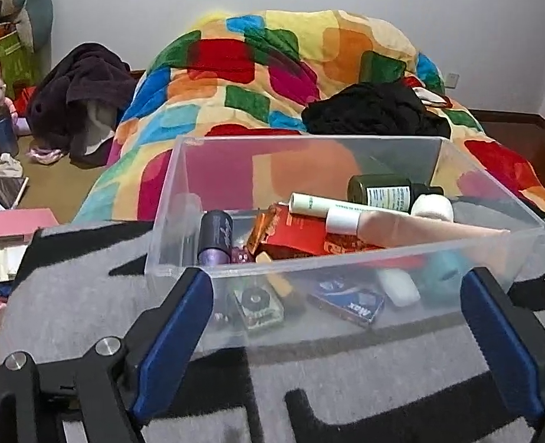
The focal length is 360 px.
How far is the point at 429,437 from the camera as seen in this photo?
163 mm

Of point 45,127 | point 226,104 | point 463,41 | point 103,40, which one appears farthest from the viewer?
point 463,41

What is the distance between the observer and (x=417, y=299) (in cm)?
21.7

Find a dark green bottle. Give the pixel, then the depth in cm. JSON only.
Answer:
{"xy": [385, 188], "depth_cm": 30.4}

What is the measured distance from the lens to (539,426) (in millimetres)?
49

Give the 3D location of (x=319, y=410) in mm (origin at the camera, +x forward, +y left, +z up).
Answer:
(184, -22, -107)

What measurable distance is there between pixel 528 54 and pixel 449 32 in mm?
655

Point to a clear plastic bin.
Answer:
(304, 142)

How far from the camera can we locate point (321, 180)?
0.328 metres

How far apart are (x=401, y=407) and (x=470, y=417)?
0.043 meters

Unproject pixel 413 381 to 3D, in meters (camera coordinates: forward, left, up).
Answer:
(0.195, -0.080, -0.100)

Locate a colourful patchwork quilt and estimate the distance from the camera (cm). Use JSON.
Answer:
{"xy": [278, 60], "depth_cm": 79.9}

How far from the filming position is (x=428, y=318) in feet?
0.768

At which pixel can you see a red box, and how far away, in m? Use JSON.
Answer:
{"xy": [302, 235], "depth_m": 0.269}

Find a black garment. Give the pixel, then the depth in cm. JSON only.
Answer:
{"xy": [375, 110], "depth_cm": 69.9}

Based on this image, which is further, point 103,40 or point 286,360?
point 103,40

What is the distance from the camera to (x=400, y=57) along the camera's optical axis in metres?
0.871

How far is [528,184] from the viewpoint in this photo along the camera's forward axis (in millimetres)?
599

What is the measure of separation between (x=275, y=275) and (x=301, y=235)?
0.094 m

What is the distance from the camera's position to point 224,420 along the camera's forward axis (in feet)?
0.586

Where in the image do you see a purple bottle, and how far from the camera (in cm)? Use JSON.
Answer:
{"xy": [216, 236], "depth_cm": 26.6}

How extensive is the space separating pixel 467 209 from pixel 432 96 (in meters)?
0.633

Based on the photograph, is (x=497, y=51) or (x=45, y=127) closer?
(x=45, y=127)
